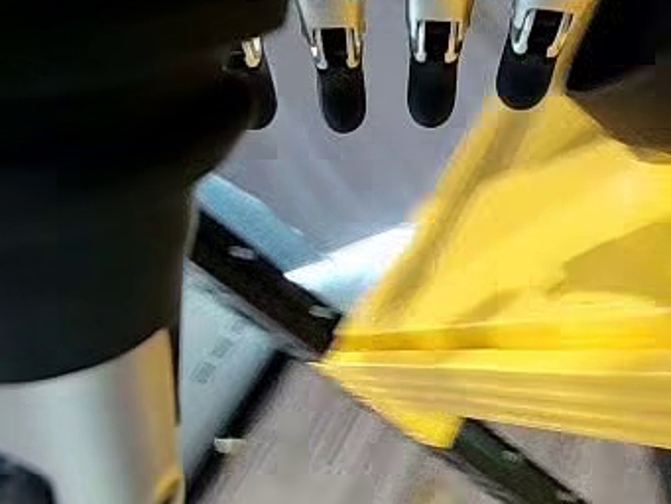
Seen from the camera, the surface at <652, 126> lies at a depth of 7.8 inches.
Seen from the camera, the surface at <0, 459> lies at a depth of 2.9 inches.
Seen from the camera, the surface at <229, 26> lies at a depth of 2.4 inches.
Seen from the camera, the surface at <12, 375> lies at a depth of 2.6 inches.
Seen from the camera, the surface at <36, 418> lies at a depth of 2.8 inches.
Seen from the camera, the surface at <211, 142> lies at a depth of 2.5 inches.
